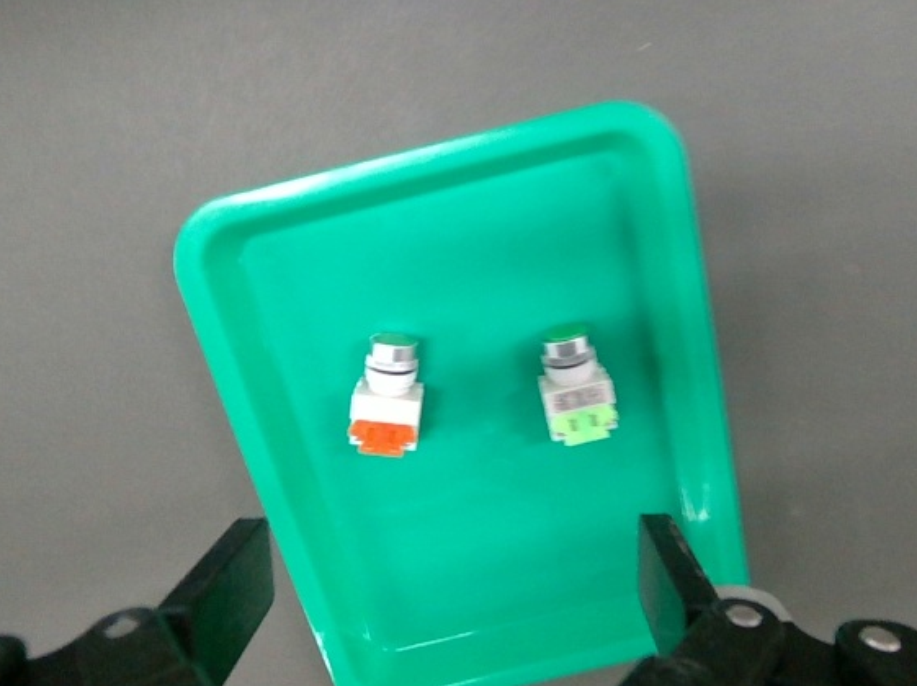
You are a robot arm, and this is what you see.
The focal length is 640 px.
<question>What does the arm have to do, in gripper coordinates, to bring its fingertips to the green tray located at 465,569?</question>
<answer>Left: 1.1cm, then down: 11.9cm, then forward: 23.1cm</answer>
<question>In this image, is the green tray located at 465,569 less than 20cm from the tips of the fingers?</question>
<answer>No</answer>
